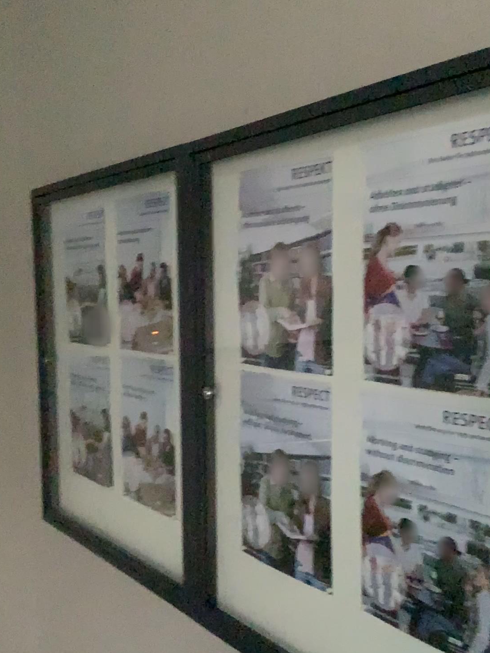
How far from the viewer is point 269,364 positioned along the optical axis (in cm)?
151

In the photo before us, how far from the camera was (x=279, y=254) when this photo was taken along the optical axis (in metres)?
1.47

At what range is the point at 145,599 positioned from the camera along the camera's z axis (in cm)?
202

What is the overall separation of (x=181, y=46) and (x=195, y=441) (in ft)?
3.13

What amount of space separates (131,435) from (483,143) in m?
1.30

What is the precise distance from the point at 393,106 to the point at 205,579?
1.16 metres

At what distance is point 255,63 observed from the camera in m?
1.51

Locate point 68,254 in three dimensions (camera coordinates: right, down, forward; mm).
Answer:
(-570, -232, 2315)

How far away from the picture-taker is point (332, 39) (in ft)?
4.36

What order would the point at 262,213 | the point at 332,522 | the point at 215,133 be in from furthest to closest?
the point at 215,133
the point at 262,213
the point at 332,522

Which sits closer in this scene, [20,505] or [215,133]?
[215,133]

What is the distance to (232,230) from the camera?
161cm

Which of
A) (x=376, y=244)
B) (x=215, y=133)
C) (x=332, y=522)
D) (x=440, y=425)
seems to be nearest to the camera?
(x=440, y=425)

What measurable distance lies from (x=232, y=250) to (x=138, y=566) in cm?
99

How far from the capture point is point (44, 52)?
2.41 m

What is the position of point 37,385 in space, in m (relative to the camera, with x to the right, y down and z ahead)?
(-0.74, 0.21, 2.55)

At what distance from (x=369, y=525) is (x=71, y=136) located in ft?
5.20

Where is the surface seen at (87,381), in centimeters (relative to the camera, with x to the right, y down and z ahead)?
(-49, 17, 225)

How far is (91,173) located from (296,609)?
1.35 metres

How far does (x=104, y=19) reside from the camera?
205 centimetres

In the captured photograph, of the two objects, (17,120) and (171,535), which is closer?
(171,535)

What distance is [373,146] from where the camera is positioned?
1256mm
